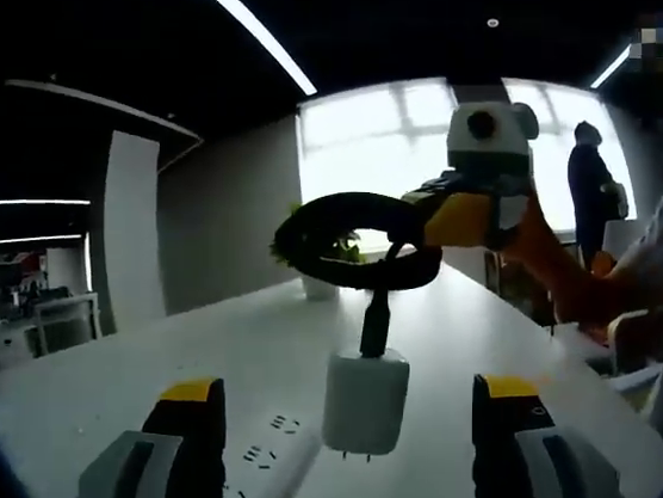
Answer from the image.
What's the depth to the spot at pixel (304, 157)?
255.5 cm.

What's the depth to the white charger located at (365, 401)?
7.7 cm.

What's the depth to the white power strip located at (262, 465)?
12.4 cm.

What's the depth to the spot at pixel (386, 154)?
228.7 cm.

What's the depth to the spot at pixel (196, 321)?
75.6 cm.

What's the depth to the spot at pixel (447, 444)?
14.3 cm.

